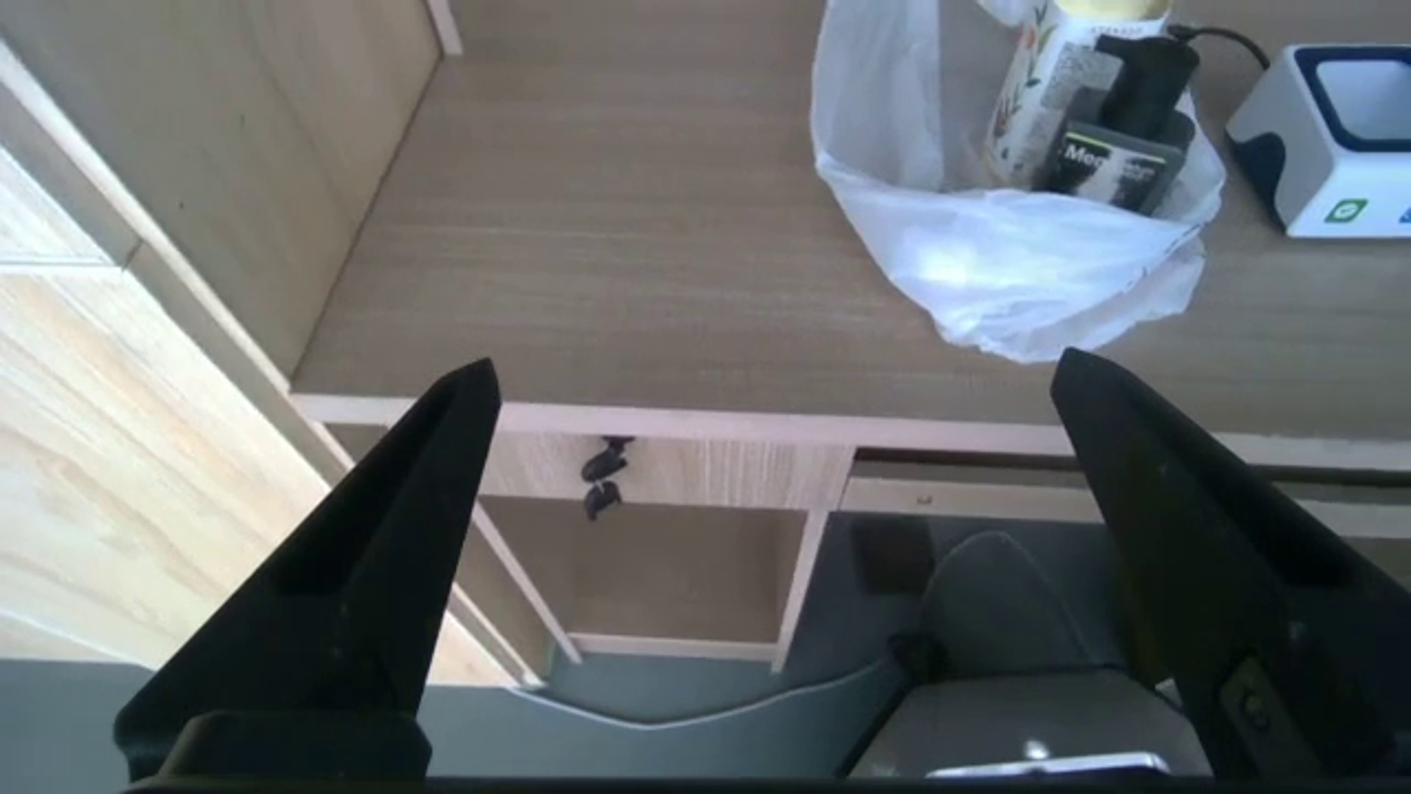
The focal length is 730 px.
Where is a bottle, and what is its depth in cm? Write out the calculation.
Location: (1125, 140)
Opposite edges: (1074, 101), (1187, 147)
Size in the image = sqrt((1187 - 1074)**2 + (147 - 101)**2) = 122 px
Actual size ~ 5.9 cm
Distance from the camera = focal length * actual size / size in the image = 730 * 5.9 / 122 = 35.3 cm
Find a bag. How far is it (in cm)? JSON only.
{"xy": [1037, 272], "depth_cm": 36.7}
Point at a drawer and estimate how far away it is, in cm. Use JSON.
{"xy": [684, 473], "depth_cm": 47.2}
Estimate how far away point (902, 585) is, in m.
1.053
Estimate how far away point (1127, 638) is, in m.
1.022
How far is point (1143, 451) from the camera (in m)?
0.105
